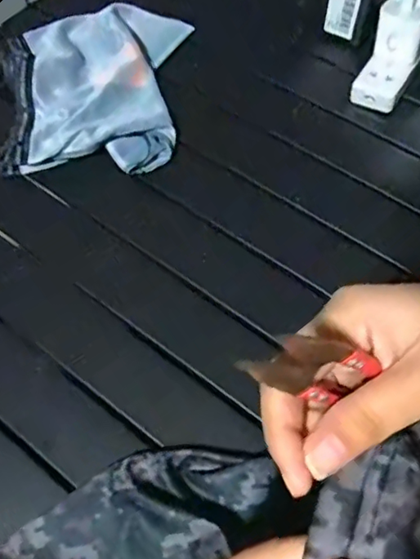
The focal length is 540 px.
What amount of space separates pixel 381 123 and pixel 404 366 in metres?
0.395

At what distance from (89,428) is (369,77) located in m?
0.412

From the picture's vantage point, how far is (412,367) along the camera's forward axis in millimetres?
185

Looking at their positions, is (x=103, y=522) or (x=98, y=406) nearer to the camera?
(x=103, y=522)

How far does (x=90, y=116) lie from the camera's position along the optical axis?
519mm

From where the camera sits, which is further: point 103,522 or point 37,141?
point 37,141

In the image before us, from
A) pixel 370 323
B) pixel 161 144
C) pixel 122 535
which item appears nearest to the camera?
pixel 370 323

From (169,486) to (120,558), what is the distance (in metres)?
0.054

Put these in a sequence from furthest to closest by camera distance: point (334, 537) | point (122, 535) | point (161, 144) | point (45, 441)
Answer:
point (161, 144) → point (45, 441) → point (122, 535) → point (334, 537)

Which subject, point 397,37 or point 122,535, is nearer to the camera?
point 122,535

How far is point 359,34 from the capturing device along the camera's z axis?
56.6cm

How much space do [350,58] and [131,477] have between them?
468 mm

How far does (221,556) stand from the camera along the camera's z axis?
1.023 ft

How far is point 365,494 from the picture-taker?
181mm

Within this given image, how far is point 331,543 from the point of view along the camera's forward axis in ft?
0.573

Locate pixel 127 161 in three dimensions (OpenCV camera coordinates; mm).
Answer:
(-76, -107, 496)

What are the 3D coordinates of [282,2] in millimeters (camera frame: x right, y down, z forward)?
(80, -307, 612)

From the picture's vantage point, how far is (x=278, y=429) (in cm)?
18.8

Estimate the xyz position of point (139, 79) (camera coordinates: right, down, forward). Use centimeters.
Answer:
(-6.9, -19.4, 53.2)

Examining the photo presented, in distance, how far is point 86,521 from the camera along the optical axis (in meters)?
0.354

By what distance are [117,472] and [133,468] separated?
1.2 centimetres

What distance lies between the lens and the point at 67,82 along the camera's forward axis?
54.9cm
